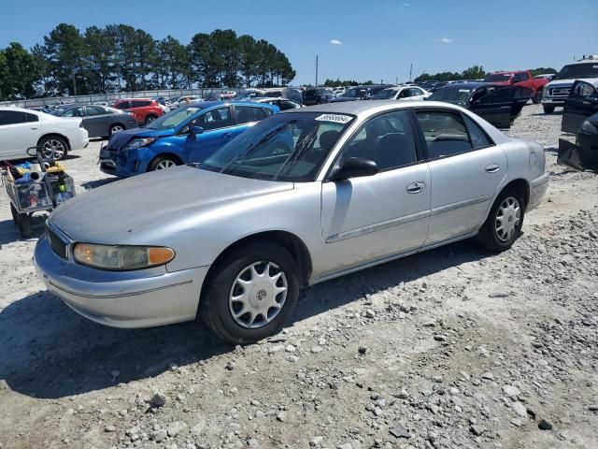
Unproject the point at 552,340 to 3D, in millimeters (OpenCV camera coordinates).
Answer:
(1762, 801, 3416)

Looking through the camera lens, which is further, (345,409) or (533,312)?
(533,312)

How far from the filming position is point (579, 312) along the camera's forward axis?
3.78m

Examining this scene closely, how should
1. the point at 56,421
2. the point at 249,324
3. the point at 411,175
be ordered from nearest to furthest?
the point at 56,421, the point at 249,324, the point at 411,175

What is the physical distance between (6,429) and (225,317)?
4.38 ft

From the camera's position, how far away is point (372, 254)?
3.92 meters

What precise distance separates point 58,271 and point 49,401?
79 cm

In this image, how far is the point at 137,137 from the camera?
887 centimetres

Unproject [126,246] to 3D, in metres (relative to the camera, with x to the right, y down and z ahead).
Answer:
(-1.03, 0.13, 2.94)

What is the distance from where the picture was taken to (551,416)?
2672 millimetres

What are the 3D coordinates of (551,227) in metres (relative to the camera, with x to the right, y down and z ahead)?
(2.97, 0.04, 5.79)

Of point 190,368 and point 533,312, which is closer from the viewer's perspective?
point 190,368

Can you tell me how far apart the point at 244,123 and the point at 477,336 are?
23.0 ft

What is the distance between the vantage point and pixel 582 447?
2.45 meters

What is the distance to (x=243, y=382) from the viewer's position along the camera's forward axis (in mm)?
3033

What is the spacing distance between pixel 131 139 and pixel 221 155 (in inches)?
206

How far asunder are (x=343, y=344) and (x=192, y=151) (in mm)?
6242

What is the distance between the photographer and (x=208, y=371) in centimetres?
315

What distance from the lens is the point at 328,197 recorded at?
11.7ft

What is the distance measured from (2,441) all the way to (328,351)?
6.38ft

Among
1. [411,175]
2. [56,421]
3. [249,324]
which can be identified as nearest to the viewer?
[56,421]

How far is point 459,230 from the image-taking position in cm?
454

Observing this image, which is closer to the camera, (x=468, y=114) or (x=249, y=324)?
(x=249, y=324)
